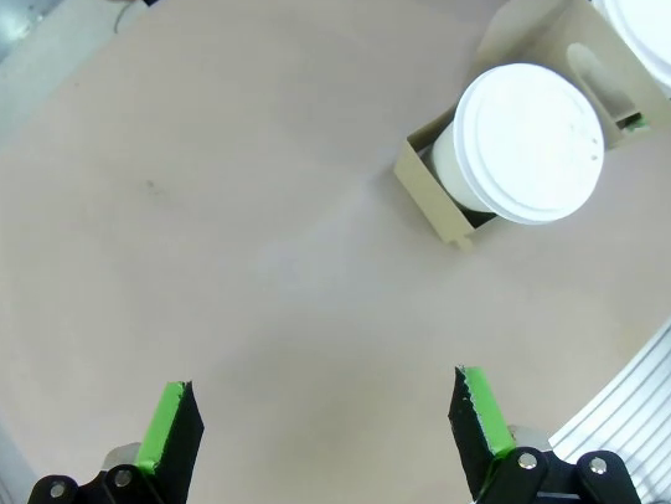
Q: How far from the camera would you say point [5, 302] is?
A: about 39.3 centimeters
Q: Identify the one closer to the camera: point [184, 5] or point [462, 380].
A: point [462, 380]
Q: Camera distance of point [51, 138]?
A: about 40.1 centimeters
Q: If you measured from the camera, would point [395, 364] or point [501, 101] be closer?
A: point [501, 101]
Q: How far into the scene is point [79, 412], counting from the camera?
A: about 38.7 centimeters
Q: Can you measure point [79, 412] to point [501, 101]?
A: about 45.7 centimeters
